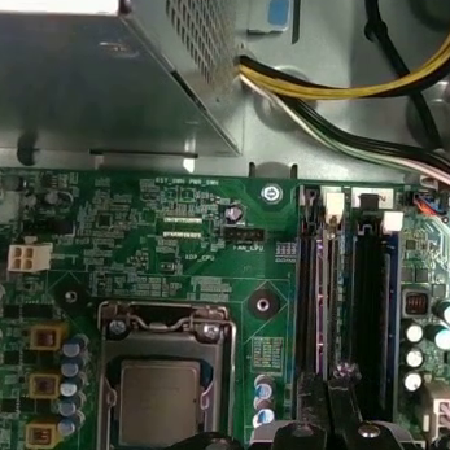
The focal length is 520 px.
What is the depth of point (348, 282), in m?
0.20
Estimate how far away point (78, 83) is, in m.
0.10
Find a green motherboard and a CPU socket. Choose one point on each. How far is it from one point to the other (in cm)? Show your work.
Green motherboard: pixel (81, 320), depth: about 20.0 cm
CPU socket: pixel (167, 355), depth: about 19.5 cm
Difference across the image: about 3.7 cm
Depth difference = 20.0 - 19.5 = 0.5 cm
Distance = sqrt(difference across the image^2 + depth difference^2) = sqrt(3.7^2 + 0.5^2) = 3.7 cm
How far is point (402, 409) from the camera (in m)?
0.19
